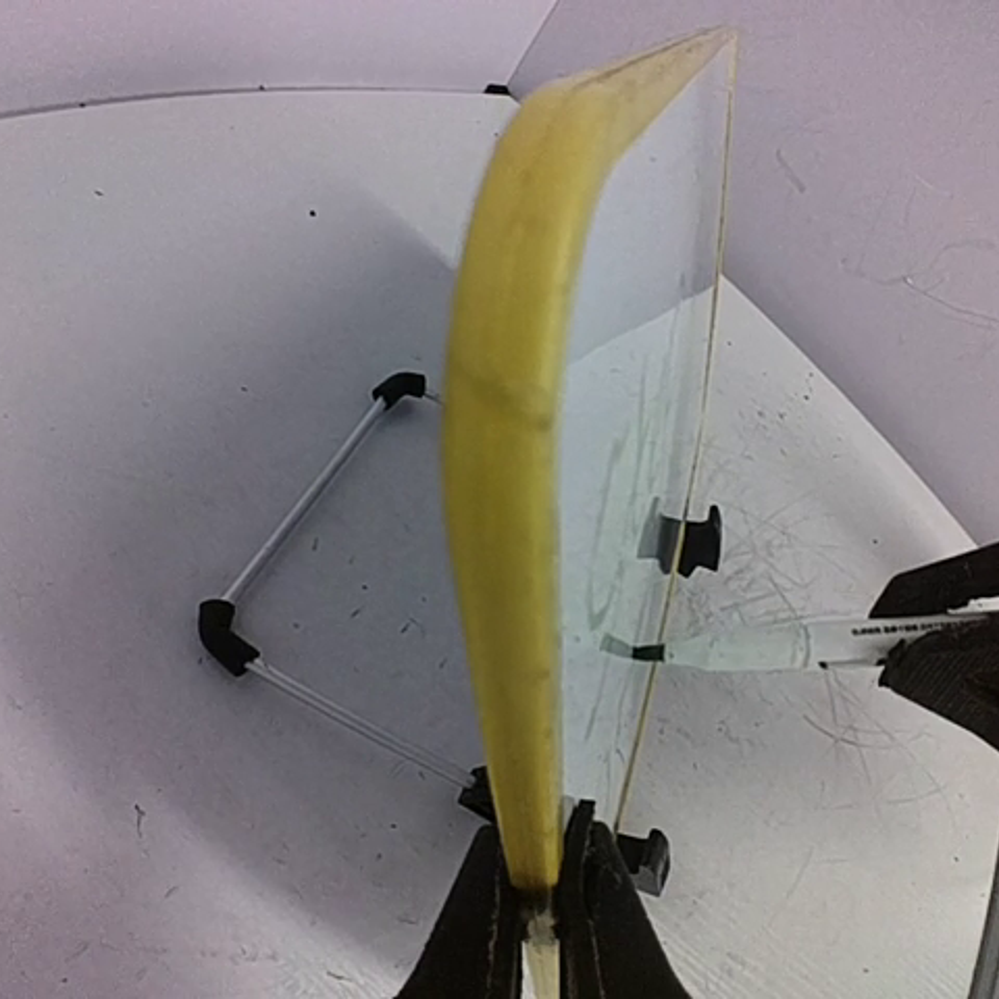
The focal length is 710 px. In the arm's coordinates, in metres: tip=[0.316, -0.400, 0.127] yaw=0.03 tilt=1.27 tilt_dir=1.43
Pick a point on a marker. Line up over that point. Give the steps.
Marker: at (837, 642)
Going straight down, the gripper lands at: (342, 930)
Offset right in the picture: about 0.055 m
Offset up in the picture: about 0.040 m
Picture right, in the arm's axes = (cos(yaw), sin(yaw)) = (cos(0.03), sin(0.03)) = (1.000, 0.030)
Picture up, in the arm's axes = (-sin(yaw), cos(yaw)) = (-0.030, 1.000)
Move = offset right * picture right + offset up * picture up = 0.055 * (1.000, 0.030) + 0.040 * (-0.030, 1.000) = (0.054, 0.042) m
Goal = tip + move = (0.316, -0.400) + (0.054, 0.042) = (0.370, -0.358) m
Length of the move = sqrt(0.054^2 + 0.042^2) = 0.068 m
Lined up already (within 0.02 m)? 0.068 >= 0.02, so no
